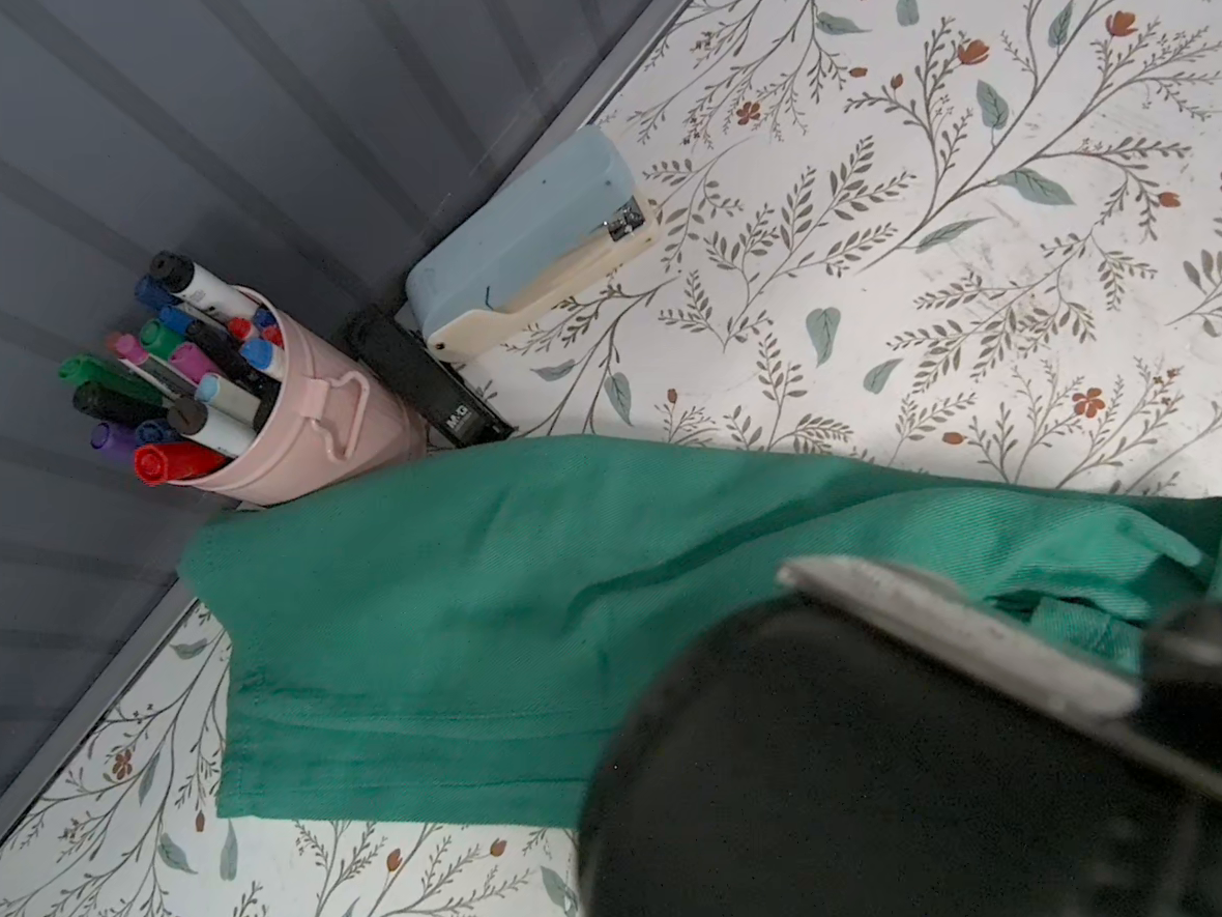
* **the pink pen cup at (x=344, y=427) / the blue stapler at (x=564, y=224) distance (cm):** 15.3
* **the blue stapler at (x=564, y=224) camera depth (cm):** 37.7
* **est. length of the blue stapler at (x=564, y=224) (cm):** 14.1
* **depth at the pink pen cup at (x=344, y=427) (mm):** 355
